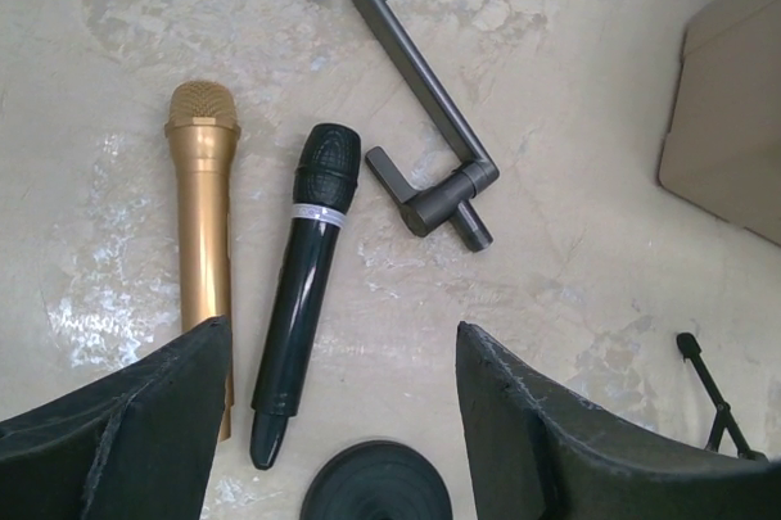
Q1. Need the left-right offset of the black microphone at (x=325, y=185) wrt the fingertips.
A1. left: 2.4 cm

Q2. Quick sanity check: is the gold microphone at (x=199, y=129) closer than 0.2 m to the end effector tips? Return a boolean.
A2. false

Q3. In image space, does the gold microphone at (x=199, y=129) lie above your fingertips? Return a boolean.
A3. true

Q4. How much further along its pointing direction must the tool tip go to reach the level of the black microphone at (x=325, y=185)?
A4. about 19.7 cm

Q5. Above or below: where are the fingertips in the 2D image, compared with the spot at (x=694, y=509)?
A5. above

